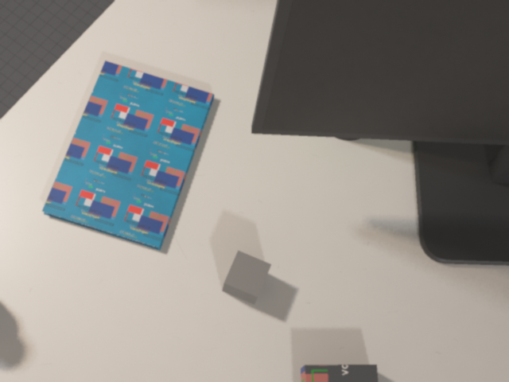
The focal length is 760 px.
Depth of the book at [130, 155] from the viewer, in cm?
80.6
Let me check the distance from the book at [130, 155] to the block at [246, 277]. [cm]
18.3
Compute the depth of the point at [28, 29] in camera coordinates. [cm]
162.0
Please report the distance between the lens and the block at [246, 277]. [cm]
74.6
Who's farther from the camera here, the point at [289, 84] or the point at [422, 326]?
point at [422, 326]
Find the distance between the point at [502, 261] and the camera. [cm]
80.4
